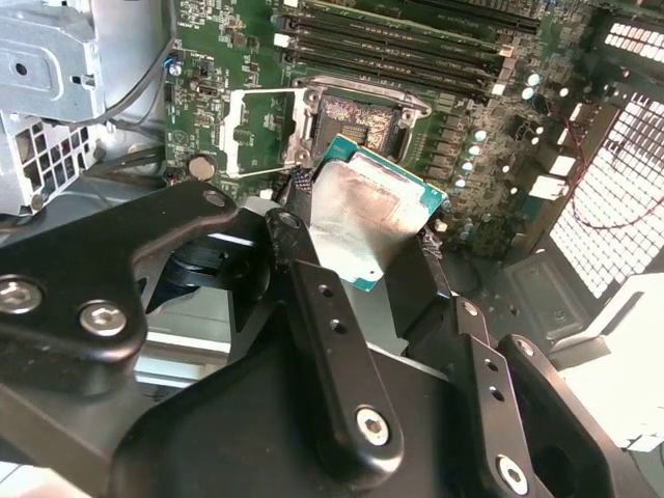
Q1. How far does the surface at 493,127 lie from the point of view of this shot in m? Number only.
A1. 0.308

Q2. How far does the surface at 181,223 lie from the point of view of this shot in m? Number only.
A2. 0.089

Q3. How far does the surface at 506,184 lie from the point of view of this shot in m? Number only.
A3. 0.334

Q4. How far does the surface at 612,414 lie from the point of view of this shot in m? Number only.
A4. 0.271

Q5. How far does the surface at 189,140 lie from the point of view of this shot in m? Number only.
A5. 0.321

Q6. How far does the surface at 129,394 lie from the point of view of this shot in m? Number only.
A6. 0.062

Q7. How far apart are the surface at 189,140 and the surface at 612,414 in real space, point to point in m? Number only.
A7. 0.360

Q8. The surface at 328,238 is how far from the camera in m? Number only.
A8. 0.150

